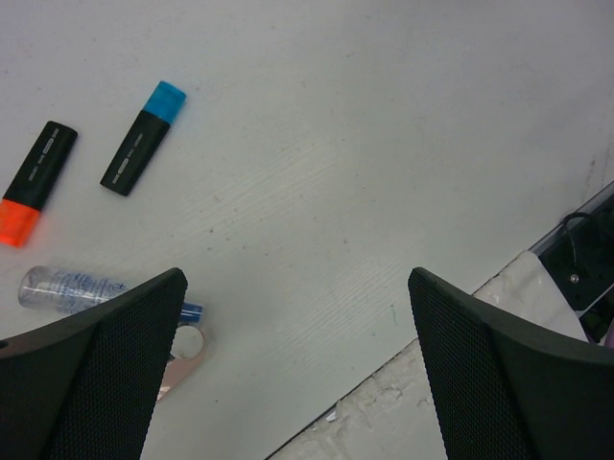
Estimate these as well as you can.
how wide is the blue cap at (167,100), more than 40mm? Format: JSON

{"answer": false}

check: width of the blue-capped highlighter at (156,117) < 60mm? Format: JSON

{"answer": true}

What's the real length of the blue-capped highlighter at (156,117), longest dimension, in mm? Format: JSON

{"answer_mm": 103}

